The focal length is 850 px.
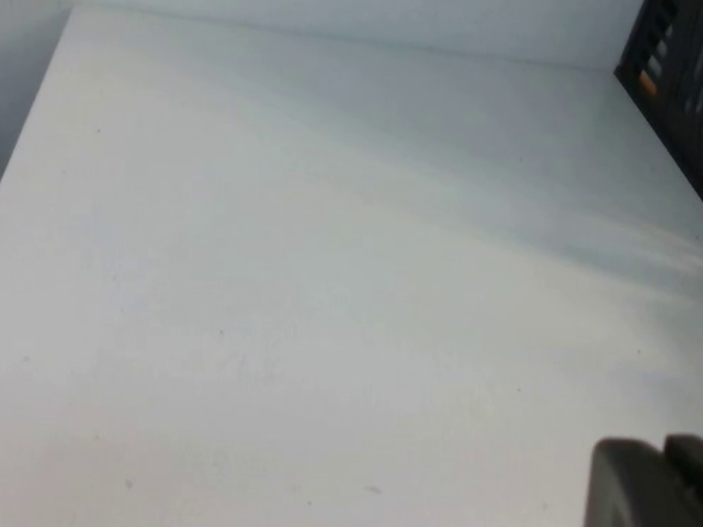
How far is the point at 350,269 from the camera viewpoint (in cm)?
38.6

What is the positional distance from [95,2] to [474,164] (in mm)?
270

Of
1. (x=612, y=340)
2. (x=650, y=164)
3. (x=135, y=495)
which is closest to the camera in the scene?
(x=135, y=495)

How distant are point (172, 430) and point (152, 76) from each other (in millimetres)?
266

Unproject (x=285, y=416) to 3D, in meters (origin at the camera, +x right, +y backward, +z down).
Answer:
(-0.024, -0.310, 0.056)

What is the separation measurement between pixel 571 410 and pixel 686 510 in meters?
0.258

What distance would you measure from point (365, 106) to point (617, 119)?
170 millimetres

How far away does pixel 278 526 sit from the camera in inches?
10.76

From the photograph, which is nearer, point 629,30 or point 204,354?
point 204,354

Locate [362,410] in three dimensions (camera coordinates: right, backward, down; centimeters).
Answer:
(0.4, -32.0, 5.6)

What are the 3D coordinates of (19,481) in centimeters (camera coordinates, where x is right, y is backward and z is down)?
(-10.6, -26.8, 6.9)

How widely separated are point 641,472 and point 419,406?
0.230m

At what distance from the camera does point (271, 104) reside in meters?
0.493

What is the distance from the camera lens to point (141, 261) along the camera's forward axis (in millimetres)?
363

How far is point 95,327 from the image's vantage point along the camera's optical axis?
32.7 centimetres

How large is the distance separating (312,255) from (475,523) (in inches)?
5.85

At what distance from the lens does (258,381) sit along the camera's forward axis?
32.1cm

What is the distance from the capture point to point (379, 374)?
0.337m

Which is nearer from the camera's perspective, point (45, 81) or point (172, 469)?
point (172, 469)

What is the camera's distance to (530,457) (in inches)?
12.51

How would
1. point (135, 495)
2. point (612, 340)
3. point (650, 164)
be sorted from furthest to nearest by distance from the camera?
point (650, 164) → point (612, 340) → point (135, 495)

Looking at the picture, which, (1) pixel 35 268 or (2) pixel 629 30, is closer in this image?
(1) pixel 35 268

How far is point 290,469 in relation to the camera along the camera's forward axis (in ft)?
0.958
